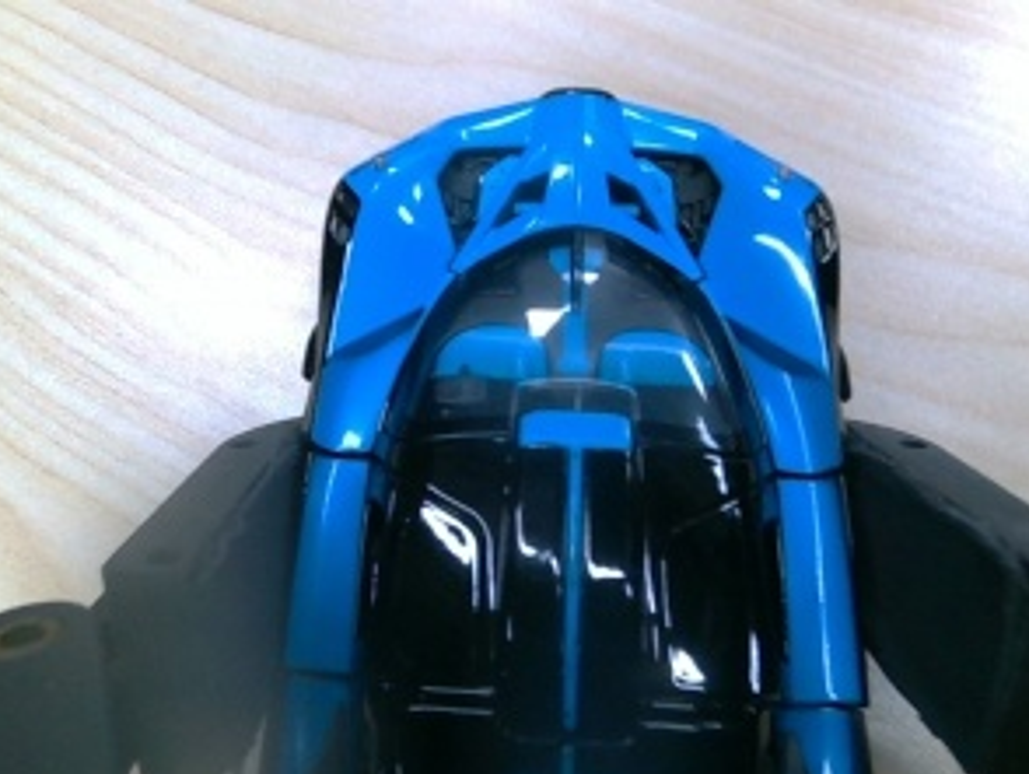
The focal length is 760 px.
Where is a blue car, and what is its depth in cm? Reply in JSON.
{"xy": [572, 656], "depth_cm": 7.1}
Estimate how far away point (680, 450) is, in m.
0.077
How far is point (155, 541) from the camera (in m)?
0.067
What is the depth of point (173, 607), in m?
0.061
